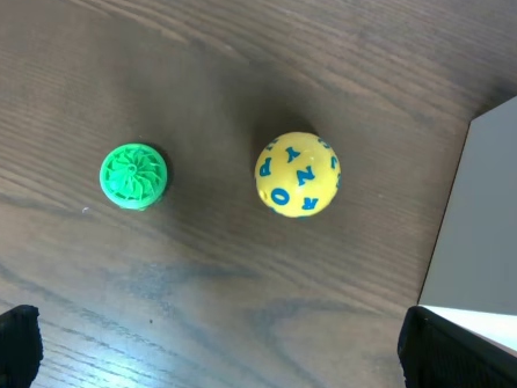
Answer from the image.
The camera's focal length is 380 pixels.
(1) To make the green ridged toy bump the yellow ball by a sideways shove, should the shove go rightward or leftward, as the camera sees it?
Solution: Rightward.
(2) To drag the green ridged toy away from the yellow ball, should I pull it rightward in the picture?
Solution: No.
